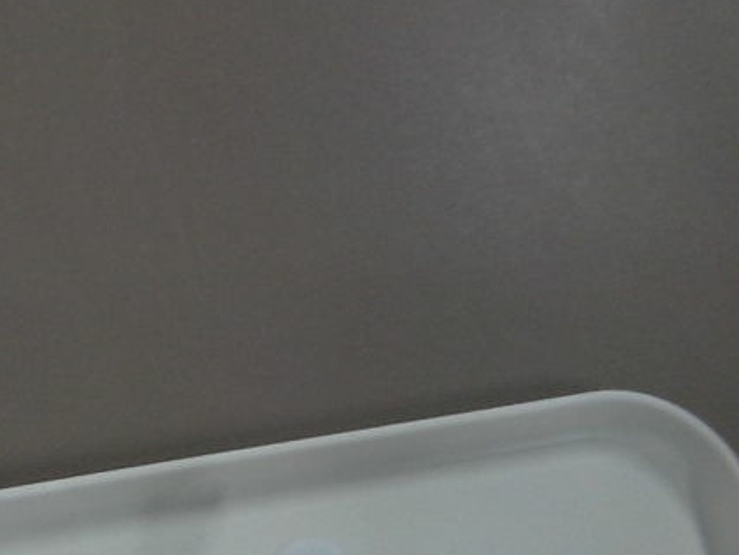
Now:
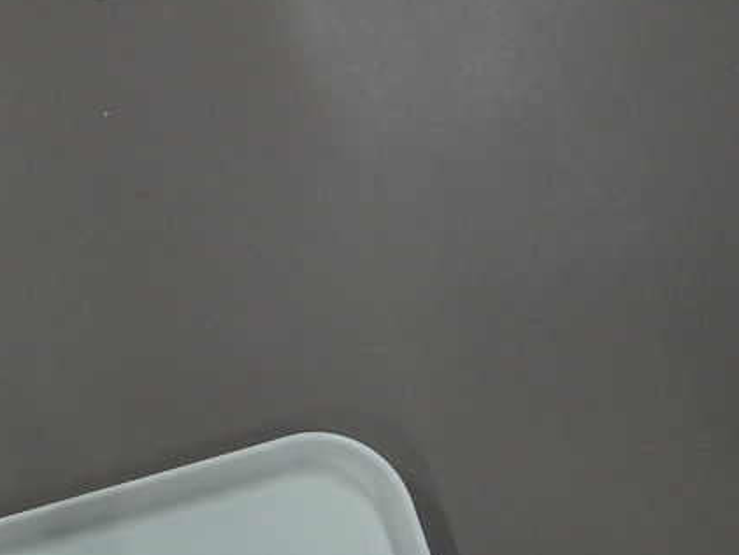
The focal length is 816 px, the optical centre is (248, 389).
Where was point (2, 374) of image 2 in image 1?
[179, 271]
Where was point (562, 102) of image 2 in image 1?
out of view
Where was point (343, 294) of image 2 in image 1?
[637, 222]
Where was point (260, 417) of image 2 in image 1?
[529, 367]
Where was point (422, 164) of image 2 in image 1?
[734, 77]
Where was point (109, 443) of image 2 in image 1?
[322, 379]
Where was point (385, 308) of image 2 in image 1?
[692, 247]
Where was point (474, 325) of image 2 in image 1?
out of view
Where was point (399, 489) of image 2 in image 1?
out of view
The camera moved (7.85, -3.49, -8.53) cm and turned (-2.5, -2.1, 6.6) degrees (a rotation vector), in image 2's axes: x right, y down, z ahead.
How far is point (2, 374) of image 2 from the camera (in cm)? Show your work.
Same point in image 1: (179, 271)
Lens distortion: small
Corrected for the turn = (179, 271) rotated by (2.5, 2.1, -6.6) degrees = (193, 242)
Shift in x = 193 - 2 = 191 px
Pixels from centre = 193 - 248 = -55 px
Depth = (focal length · move right - pixels from centre · move ahead) / shift = (816 · 7.85 - (-55) · (-8.53)) / 191 = (6405.6 - 469.15) / 191 = 5936.45 / 191 = 31.1 cm
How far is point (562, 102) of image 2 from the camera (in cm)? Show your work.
Same point in image 1: out of view, so can't triangulate
Depth ≈ 33.5 cm
